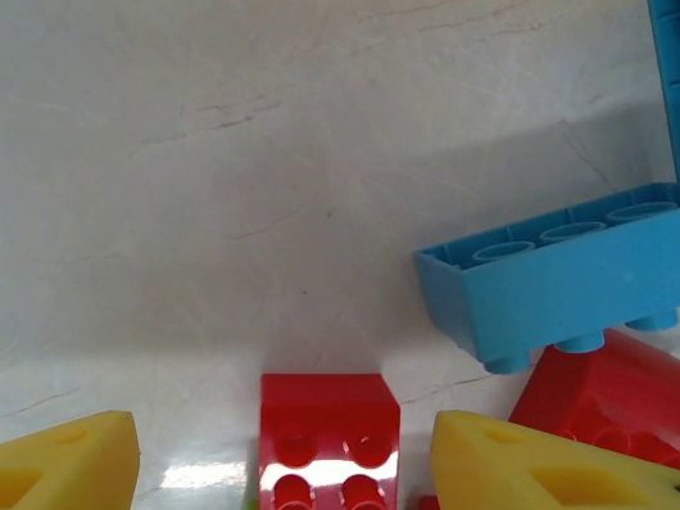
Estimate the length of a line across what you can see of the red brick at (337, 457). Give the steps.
Real span: about 3.1 cm
Endpoints: (258, 457), (398, 457)
Span in the image = 398 - 258 = 140 px
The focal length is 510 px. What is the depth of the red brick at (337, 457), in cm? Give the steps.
Distance from the camera = focal length * real span / span in the image = 510 * 3.1 / 140 = 11.3 cm
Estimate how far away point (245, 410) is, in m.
0.130
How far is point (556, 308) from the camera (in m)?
0.097
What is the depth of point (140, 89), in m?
0.120
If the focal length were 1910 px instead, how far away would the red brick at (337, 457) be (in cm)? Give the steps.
Distance from the camera = focal length * real span / span in the image = 1910 * 3.1 / 140 = 42.3 cm
